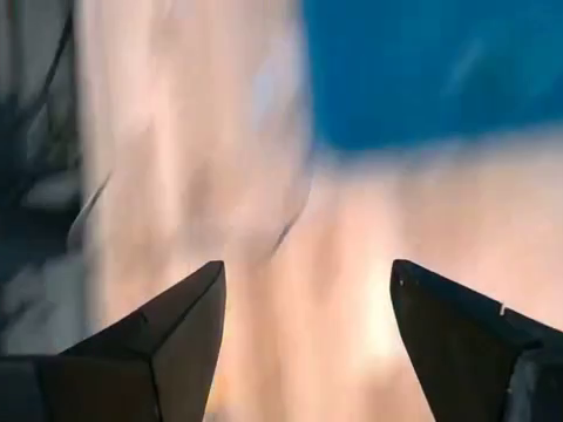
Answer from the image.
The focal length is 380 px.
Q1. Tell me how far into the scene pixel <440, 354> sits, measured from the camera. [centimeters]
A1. 8.1 cm

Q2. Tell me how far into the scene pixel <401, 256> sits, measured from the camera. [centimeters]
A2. 27.6 cm

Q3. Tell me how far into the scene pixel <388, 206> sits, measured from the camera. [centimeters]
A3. 27.8 cm

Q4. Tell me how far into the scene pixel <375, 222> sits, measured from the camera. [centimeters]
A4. 28.2 cm

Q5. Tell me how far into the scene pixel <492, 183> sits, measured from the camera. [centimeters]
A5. 24.7 cm

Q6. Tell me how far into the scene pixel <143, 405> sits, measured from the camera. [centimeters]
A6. 5.5 cm

